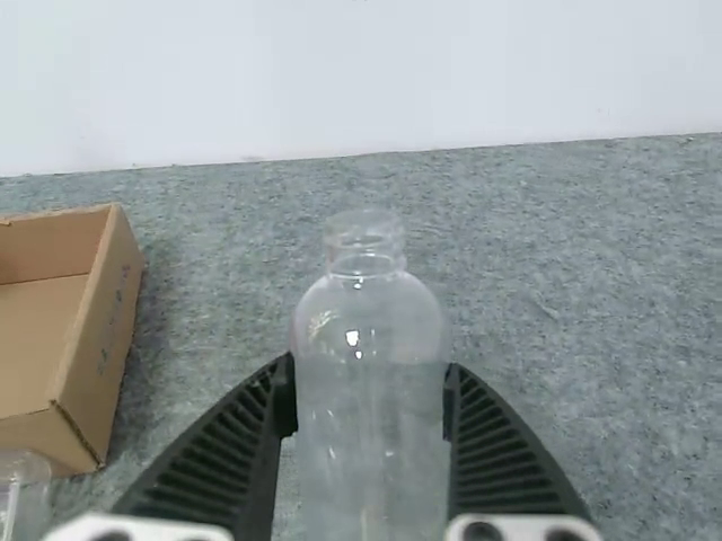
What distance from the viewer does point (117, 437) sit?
25.7cm

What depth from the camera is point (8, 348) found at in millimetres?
301

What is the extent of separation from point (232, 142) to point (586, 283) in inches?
12.56

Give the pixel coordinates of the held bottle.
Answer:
[367,339]

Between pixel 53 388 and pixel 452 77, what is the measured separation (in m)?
0.38

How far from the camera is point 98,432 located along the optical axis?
0.24 metres

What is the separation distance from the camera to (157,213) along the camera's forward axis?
16.01 inches

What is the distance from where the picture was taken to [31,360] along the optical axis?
0.967 ft

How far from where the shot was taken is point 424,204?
416 millimetres

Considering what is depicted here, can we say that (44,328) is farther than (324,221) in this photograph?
No

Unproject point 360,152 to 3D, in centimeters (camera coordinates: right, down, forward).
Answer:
(-1.2, -11.3, 48.2)

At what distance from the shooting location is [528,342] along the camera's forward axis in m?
0.30

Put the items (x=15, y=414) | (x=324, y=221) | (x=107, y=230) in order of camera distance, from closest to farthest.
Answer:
1. (x=15, y=414)
2. (x=107, y=230)
3. (x=324, y=221)

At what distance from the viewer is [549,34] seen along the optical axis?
0.43 meters

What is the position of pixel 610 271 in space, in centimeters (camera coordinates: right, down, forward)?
(16.5, 0.0, 35.3)

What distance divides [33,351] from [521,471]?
309 mm

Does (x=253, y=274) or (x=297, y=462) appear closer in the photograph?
(x=297, y=462)

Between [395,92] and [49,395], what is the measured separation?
0.35 m
